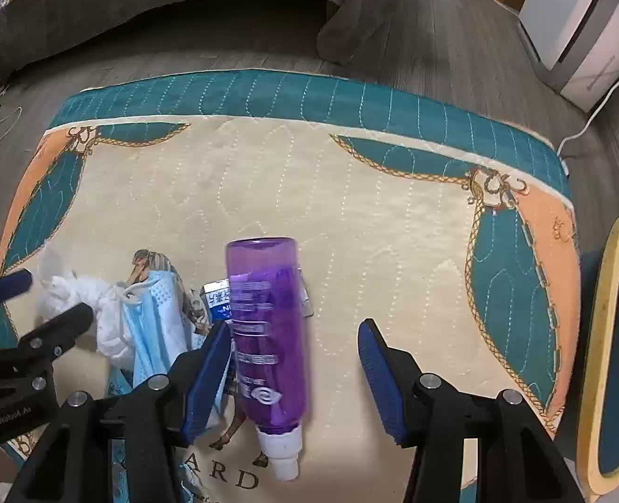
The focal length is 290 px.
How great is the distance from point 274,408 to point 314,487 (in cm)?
6.7

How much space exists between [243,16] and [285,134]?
0.70 metres

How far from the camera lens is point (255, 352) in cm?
11.4

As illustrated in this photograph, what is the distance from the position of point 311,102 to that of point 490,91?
592mm

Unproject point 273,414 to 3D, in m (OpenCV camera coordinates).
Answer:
(-0.016, 0.073, 0.115)

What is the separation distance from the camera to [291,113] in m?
0.17

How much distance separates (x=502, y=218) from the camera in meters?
0.15

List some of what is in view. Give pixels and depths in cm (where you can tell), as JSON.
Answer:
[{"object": "purple spray bottle", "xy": [268, 330], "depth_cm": 11.3}, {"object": "white appliance", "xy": [589, 30]}, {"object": "grey cover", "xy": [158, 2]}, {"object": "small silver-blue wrapper", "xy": [216, 300], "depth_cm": 14.6}]

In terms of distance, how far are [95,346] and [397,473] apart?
0.21 m

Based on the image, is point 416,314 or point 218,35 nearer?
point 416,314

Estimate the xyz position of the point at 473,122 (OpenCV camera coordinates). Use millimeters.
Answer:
(118, -92, 167)

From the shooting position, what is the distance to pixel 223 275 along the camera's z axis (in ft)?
0.52

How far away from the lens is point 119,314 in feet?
0.42

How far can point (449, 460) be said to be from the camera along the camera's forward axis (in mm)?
42

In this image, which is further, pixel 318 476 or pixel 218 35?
pixel 218 35

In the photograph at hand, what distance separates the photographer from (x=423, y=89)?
1.595ft

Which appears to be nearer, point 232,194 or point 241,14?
point 232,194

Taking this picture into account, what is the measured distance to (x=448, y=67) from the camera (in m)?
0.51
